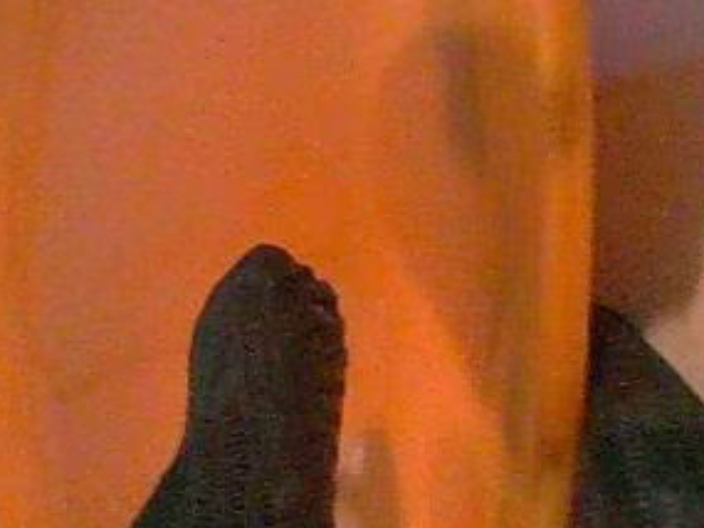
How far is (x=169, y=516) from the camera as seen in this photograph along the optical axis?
0.069 m

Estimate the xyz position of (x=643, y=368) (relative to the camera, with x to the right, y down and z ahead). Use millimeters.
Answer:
(24, 9, 83)

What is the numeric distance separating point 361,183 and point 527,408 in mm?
62

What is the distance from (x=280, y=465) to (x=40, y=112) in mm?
192

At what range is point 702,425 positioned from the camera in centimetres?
7.7

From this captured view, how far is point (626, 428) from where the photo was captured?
7.6cm

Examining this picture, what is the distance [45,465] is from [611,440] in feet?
0.625

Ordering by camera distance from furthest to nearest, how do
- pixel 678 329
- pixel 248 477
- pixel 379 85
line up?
1. pixel 379 85
2. pixel 678 329
3. pixel 248 477

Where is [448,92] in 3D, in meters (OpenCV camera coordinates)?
(0.011, -0.020, 0.119)

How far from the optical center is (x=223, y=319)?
9.2 cm

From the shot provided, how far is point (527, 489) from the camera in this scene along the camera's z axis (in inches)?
3.13

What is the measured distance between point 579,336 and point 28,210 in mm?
198

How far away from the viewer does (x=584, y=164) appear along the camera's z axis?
0.086m

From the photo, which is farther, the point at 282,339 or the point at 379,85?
the point at 379,85

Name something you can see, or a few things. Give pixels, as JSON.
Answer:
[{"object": "plate", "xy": [297, 53]}]

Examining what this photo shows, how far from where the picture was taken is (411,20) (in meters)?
0.125

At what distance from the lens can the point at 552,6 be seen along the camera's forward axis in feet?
0.288
